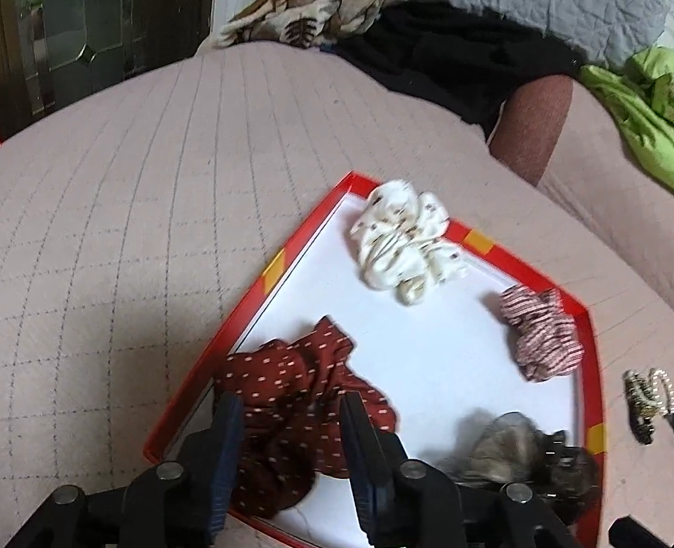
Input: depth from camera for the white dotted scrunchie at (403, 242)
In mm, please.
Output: 239 millimeters
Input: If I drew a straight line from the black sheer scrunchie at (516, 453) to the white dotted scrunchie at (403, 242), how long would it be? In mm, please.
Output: 151 millimeters
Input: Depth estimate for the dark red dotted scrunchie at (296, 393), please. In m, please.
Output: 0.151 meters
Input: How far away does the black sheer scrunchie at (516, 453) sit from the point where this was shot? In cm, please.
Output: 15.6 centimeters
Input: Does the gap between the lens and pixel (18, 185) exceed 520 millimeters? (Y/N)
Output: N
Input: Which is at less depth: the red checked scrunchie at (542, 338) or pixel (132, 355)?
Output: pixel (132, 355)
